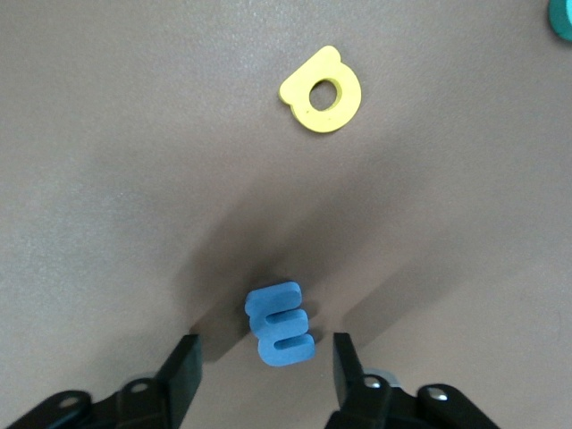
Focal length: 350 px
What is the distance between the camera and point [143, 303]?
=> 14.6 centimeters
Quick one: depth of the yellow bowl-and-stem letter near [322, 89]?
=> 12.5 centimeters
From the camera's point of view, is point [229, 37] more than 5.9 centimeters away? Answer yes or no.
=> yes
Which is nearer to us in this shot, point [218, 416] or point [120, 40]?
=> point [120, 40]
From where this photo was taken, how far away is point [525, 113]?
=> 13.4 centimeters
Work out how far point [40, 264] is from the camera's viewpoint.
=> 13.7 centimeters
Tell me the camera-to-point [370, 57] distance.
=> 12.4 centimeters
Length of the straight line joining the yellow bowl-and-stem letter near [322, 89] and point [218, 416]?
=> 15.6 centimeters
